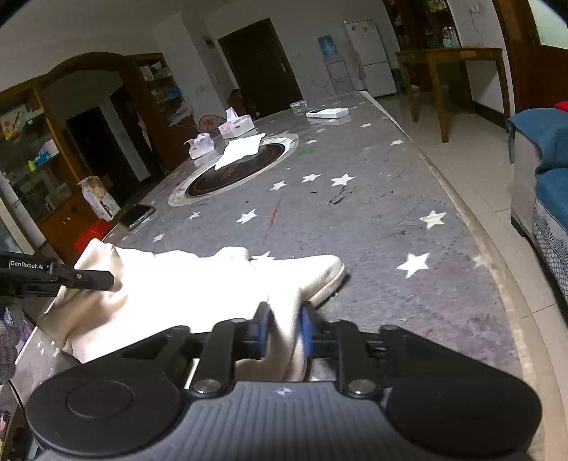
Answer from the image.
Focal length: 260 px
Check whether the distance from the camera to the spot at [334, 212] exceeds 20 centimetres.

Yes.

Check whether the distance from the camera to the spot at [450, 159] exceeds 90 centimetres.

Yes.

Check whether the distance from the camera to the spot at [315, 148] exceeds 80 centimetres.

No.

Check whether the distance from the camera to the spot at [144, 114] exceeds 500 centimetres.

No.

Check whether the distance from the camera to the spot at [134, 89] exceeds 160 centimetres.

Yes.

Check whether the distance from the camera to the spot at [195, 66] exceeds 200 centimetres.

Yes.

